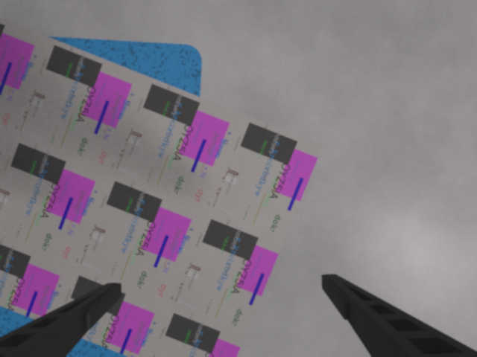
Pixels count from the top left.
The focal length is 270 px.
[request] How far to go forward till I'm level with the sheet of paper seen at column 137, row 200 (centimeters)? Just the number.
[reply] 9.2
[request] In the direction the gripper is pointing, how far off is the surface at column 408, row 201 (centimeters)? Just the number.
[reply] 9.2
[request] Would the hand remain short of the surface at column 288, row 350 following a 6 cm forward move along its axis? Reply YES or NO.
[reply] YES
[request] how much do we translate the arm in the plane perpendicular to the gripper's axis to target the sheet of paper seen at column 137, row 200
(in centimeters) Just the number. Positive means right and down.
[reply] -7.1, -2.7
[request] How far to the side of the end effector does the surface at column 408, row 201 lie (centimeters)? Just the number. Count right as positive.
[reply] 13.7
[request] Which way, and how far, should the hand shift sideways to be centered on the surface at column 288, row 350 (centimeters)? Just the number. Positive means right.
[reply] 4.6
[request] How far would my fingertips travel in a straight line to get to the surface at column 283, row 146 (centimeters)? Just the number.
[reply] 12.1
